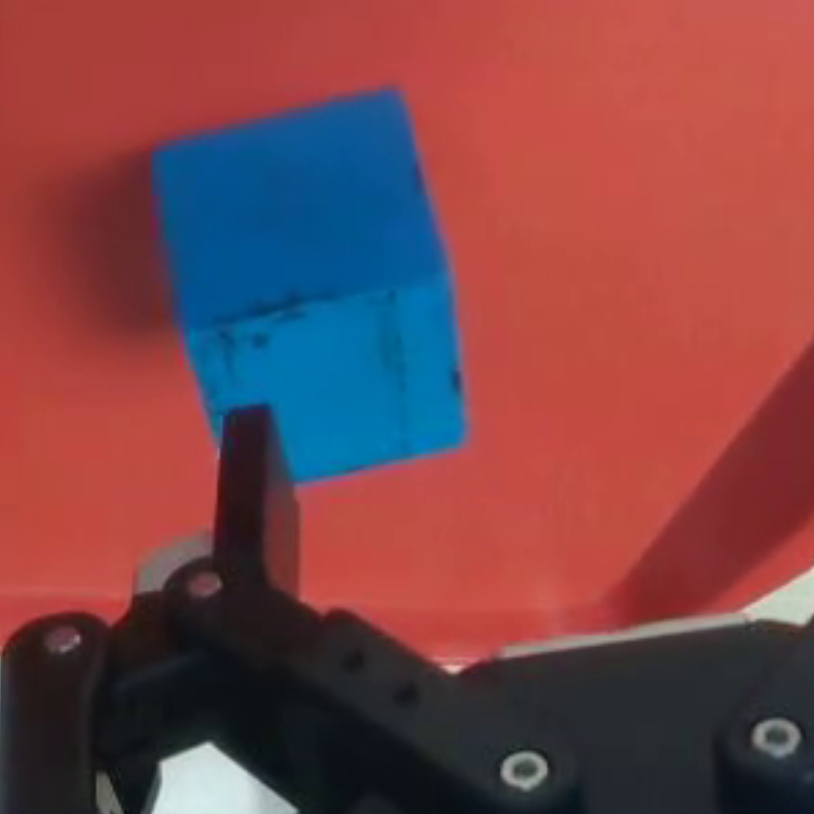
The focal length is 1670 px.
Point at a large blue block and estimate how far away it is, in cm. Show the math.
Location: (301, 232)
Edge pixels: (271, 120), (358, 467)
Size in pixels = √((358 - 271)² + (467 - 120)²) = 358 px
True size ≈ 6.6 cm
Distance = focal length × true size / size in pixels = 1670 × 6.6 / 358 = 30.8 cm
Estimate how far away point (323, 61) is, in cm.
31.0
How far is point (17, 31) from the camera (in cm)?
29.3
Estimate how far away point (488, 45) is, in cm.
31.3
